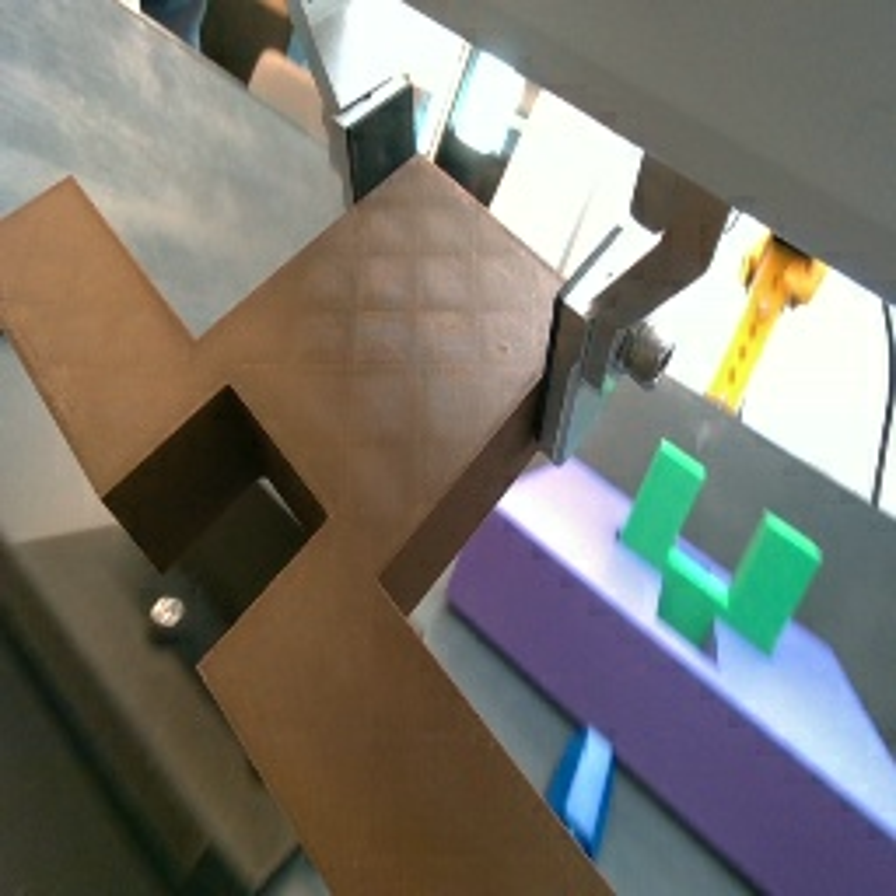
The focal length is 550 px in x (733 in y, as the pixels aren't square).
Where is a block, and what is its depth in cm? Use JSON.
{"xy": [579, 789], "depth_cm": 20.6}
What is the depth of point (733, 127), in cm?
6.1
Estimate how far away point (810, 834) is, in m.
0.234
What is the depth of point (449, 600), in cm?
30.4
